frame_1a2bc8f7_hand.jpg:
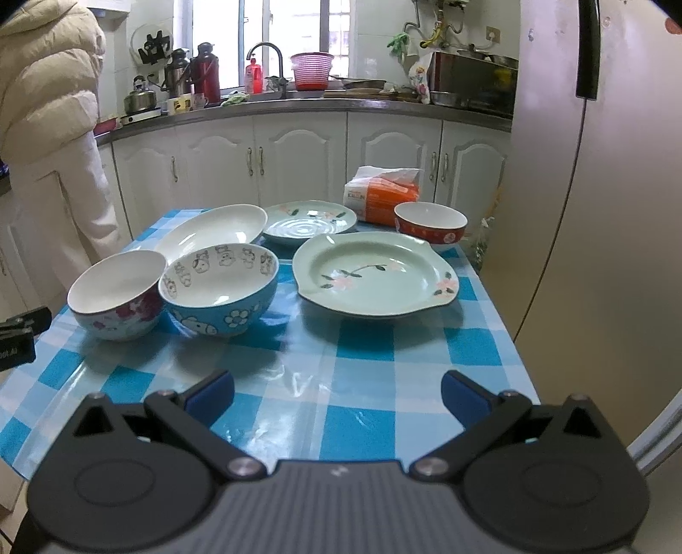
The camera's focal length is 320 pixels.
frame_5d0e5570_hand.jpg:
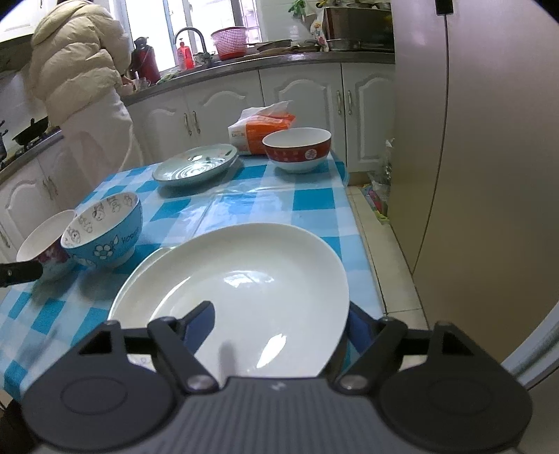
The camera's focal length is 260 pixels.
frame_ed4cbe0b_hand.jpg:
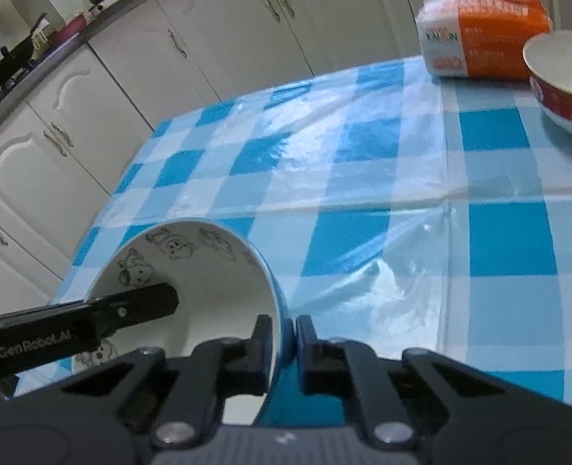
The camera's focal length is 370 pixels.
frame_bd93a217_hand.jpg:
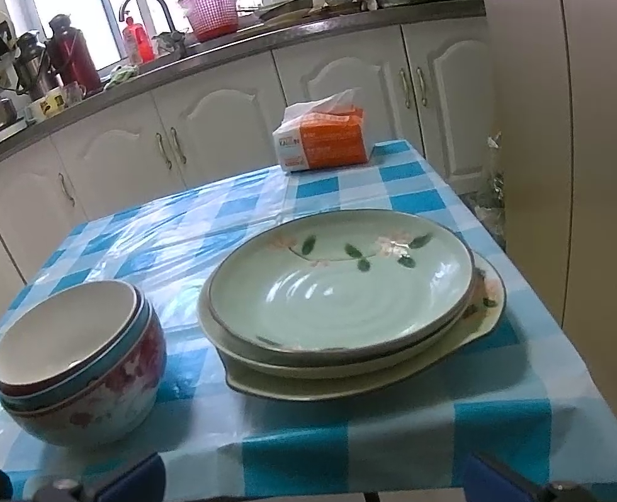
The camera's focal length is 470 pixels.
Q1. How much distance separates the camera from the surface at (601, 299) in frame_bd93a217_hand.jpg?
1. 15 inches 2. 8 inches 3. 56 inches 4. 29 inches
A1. 4

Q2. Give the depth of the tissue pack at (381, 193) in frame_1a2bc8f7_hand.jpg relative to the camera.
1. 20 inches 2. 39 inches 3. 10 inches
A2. 1

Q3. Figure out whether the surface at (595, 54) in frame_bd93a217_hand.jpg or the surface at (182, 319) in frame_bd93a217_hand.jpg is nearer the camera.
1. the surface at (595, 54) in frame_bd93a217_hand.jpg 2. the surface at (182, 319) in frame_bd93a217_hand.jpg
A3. 2

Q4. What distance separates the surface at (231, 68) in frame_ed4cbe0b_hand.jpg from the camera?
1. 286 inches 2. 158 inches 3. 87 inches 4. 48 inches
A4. 4

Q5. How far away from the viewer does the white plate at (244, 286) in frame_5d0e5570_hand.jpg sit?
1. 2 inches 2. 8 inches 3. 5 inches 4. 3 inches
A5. 2

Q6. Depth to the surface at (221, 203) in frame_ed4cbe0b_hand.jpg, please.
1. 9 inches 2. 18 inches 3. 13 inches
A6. 3

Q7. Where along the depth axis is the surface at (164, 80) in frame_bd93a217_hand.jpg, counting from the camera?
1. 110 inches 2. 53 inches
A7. 2

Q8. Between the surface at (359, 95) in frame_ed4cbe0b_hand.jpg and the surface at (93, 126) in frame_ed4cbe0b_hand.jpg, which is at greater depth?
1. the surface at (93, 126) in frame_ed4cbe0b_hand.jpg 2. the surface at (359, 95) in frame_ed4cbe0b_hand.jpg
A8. 1

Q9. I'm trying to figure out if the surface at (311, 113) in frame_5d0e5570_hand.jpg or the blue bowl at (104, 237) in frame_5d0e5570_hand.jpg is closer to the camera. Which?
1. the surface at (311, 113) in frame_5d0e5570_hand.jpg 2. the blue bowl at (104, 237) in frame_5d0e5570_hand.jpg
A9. 2

